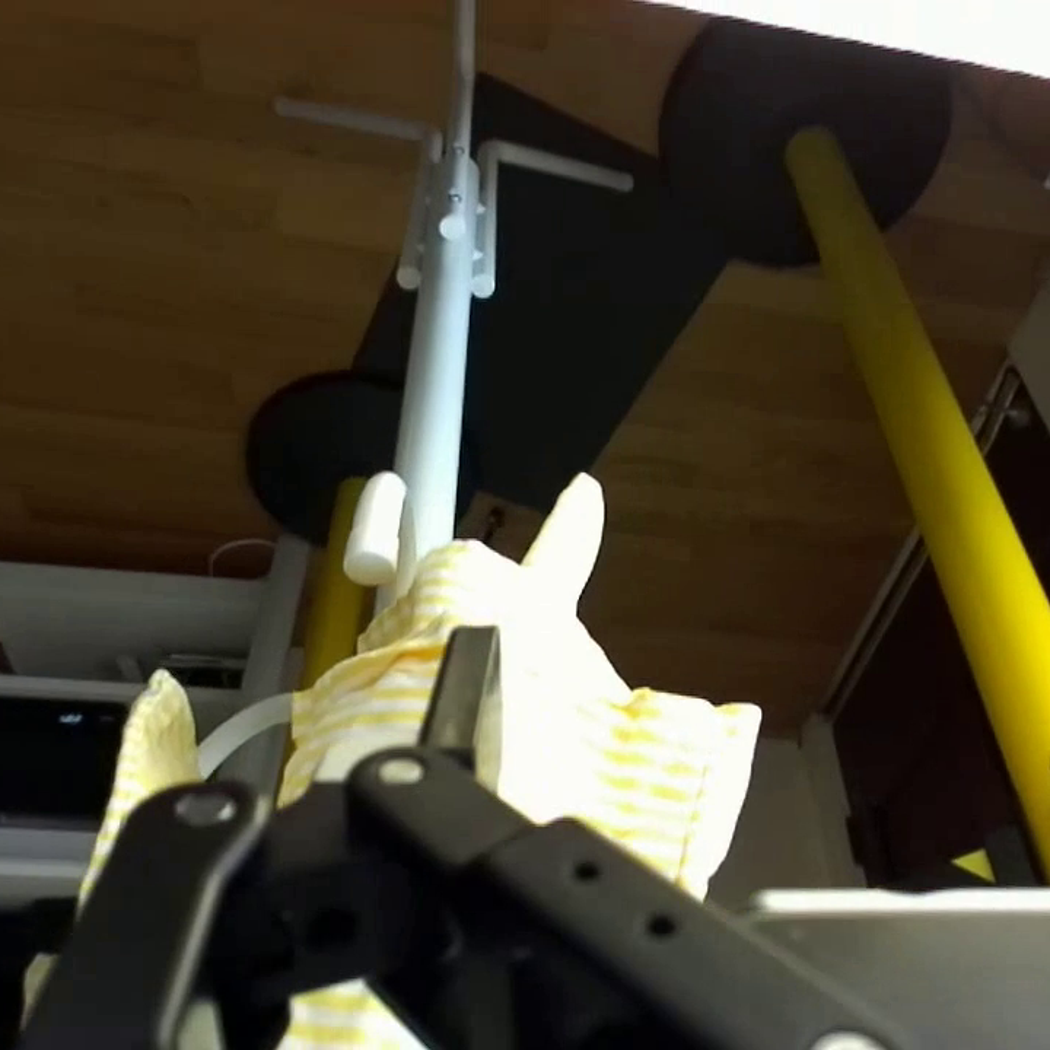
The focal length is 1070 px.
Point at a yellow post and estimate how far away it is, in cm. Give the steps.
Pixel: (1011, 632)
Endpoints: (918, 529), (999, 499)
Span in pixels = sqrt((999 - 918)**2 + (529 - 499)**2) = 86 px
Physical span ~ 6.3 cm
Distance from the camera = focal length * physical span / span in pixels = 1070 * 6.3 / 86 = 78.4 cm
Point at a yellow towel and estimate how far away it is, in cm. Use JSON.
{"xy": [621, 756], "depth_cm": 33.8}
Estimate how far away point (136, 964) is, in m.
0.087
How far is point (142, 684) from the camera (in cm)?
155.1
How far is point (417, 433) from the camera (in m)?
0.671
